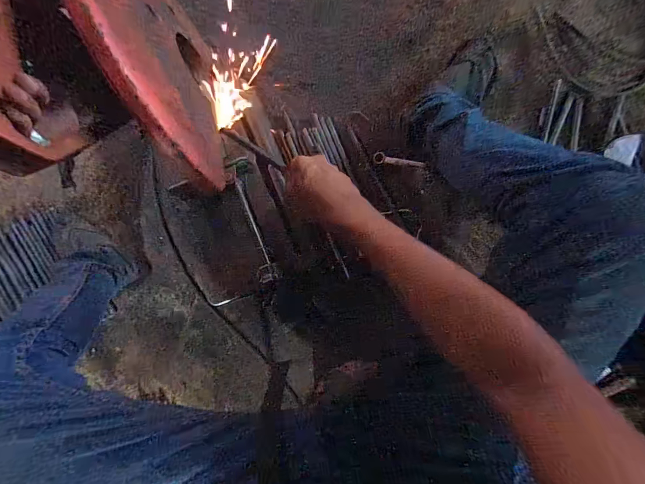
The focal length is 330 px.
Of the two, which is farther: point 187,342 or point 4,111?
point 187,342

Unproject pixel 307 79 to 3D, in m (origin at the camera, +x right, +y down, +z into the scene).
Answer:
(-0.035, -0.388, 0.781)

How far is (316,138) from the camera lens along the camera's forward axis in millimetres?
737

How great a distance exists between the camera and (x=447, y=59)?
697 millimetres

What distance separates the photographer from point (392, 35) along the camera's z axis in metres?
0.731

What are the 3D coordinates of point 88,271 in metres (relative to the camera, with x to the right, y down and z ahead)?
(-0.534, 0.068, 0.744)

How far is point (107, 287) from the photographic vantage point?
776 mm

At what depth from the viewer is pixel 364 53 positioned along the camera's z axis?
2.487 feet

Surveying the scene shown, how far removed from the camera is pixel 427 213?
67.9cm

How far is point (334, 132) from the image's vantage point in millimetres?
740

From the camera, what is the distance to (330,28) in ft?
2.445

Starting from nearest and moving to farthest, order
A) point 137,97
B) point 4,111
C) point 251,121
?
point 4,111 < point 137,97 < point 251,121

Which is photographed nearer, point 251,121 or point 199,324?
point 251,121

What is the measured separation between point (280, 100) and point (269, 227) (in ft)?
1.053

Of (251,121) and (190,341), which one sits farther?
(190,341)

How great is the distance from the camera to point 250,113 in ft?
2.276

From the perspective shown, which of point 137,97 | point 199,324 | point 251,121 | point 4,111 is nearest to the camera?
point 4,111

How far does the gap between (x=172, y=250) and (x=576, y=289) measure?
77.3 cm

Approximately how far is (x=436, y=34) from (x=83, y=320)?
1012 millimetres

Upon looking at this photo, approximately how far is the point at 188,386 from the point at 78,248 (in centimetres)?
40.5

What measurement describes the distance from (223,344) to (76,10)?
65.6cm

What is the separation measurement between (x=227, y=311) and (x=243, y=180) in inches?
12.08

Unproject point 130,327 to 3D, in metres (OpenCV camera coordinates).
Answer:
(-0.464, 0.207, 0.788)
